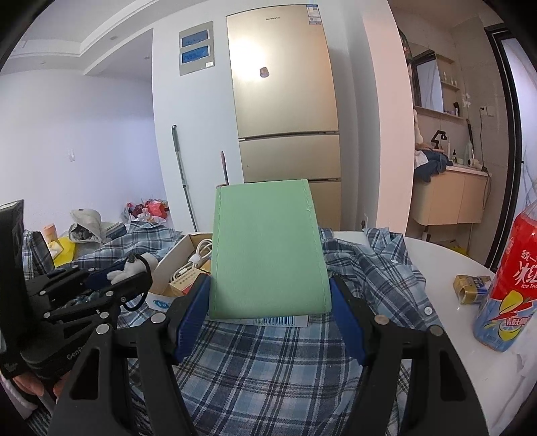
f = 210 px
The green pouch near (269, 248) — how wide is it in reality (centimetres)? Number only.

6.8

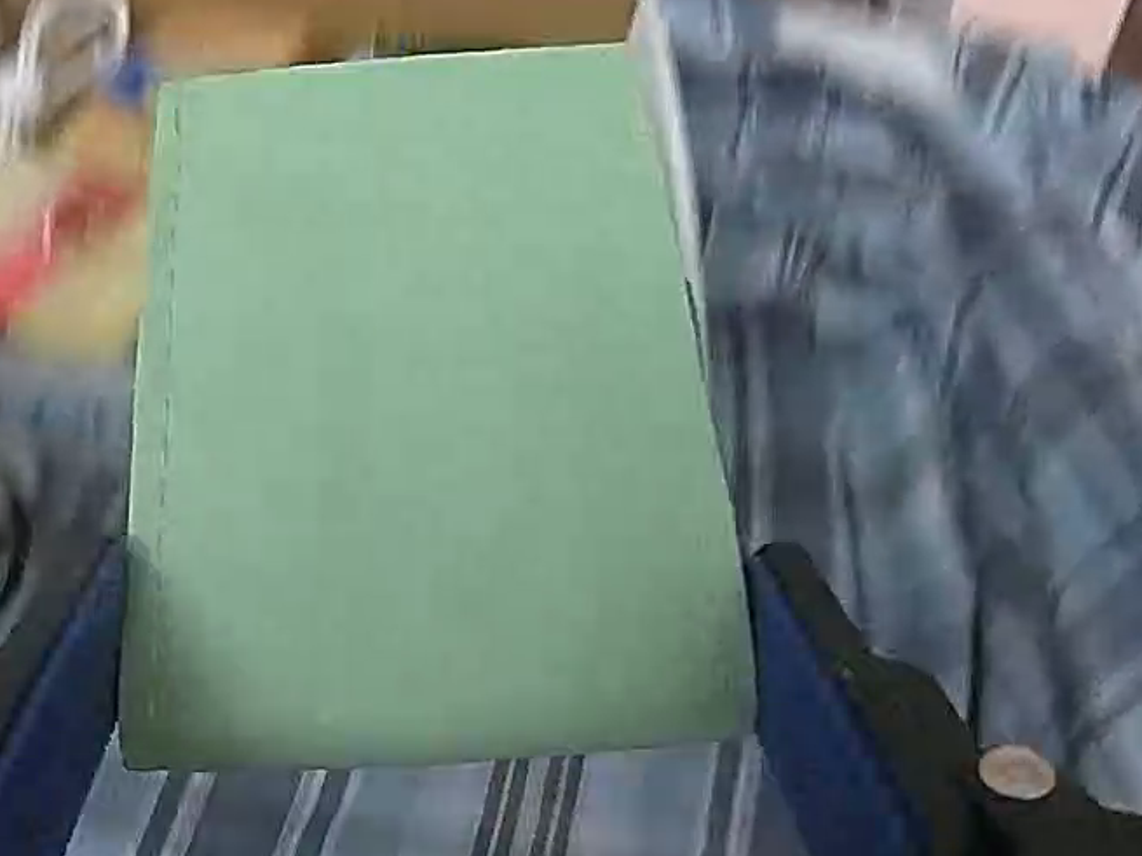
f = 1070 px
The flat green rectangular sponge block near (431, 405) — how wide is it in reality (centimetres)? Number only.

6.8

